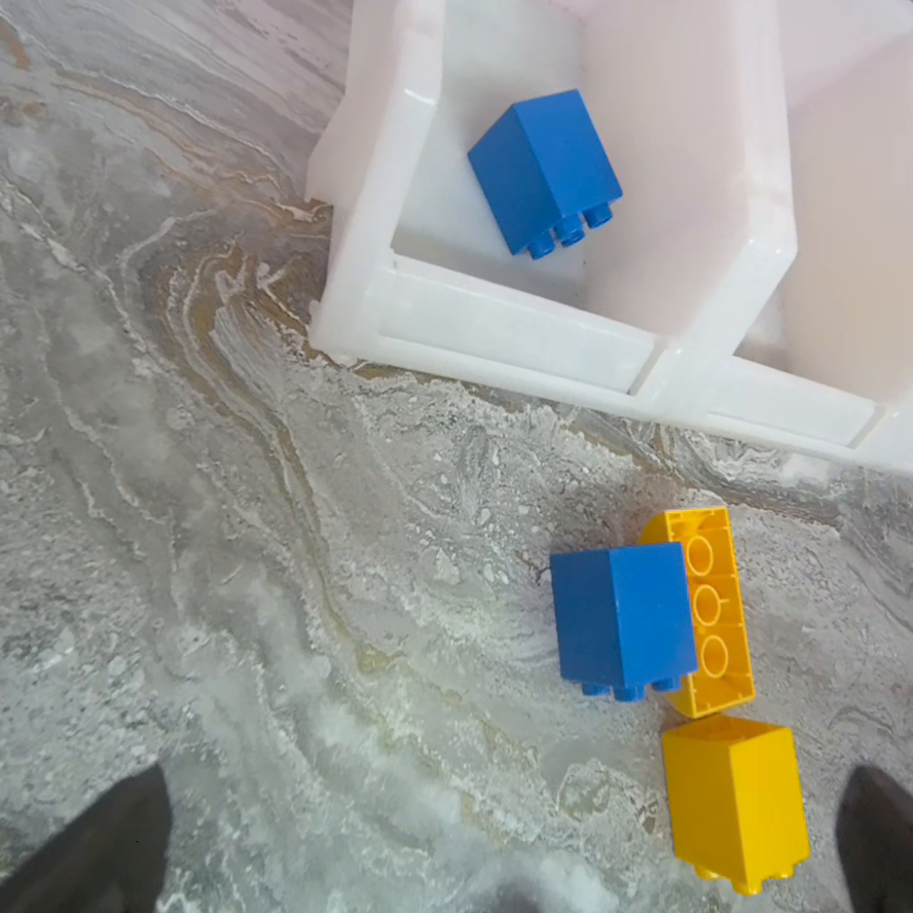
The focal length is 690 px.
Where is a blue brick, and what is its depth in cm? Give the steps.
Location: (617, 591)
Edge pixels: (557, 631), (690, 617)
Apparent span = sqrt((690 - 557)^2 + (631 - 617)^2) = 134 px
Physical span ≈ 4.3 cm
Depth = focal length * physical span / apparent span = 690 * 4.3 / 134 = 22.1 cm
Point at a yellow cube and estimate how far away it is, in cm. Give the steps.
Location: (727, 759)
Edge pixels: (670, 814), (801, 795)
Apparent span = sqrt((801 - 670)^2 + (814 - 795)^2) = 132 px
Physical span ≈ 4.4 cm
Depth = focal length * physical span / apparent span = 690 * 4.4 / 132 = 23.0 cm
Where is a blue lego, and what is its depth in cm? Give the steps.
Location: (542, 162)
Edge pixels: (486, 198), (603, 149)
Apparent span = sqrt((603 - 486)^2 + (198 - 149)^2) = 127 px
Physical span ≈ 4.3 cm
Depth = focal length * physical span / apparent span = 690 * 4.3 / 127 = 23.4 cm
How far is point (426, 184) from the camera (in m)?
0.24
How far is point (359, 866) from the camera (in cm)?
18.6
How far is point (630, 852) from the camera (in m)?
0.23
